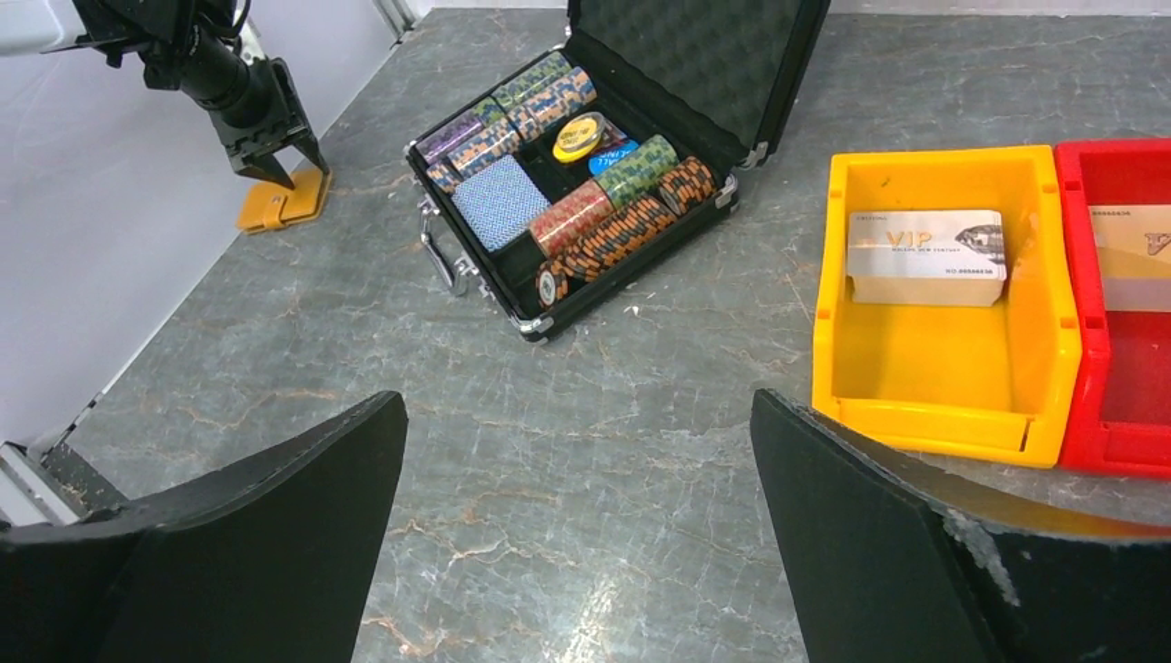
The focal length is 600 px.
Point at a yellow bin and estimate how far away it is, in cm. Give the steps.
Pixel: (945, 380)
Edges: (944, 454), (952, 151)
Span in pixels = sqrt((952 - 944)**2 + (454 - 151)**2) = 303 px
Real span ~ 18.2 cm
Depth = focal length * real span / span in pixels = 600 * 18.2 / 303 = 36.0 cm
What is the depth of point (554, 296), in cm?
46.8
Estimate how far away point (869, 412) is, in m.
0.332
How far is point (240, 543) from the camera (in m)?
0.078
